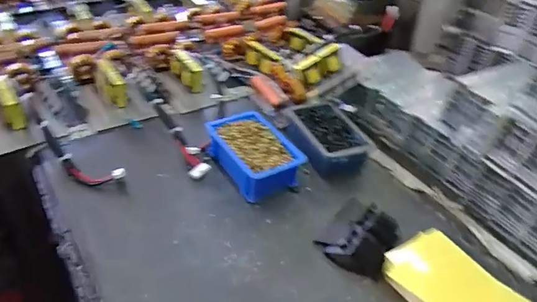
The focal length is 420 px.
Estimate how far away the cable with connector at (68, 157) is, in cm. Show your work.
Opposite edges: (38, 123), (125, 176)
Actual size ≈ 15.0 cm
Size in pixels = sqrt((125 - 38)^2 + (176 - 123)^2) = 102 px
Depth = focal length * actual size / size in pixels = 420 * 15.0 / 102 = 61.8 cm
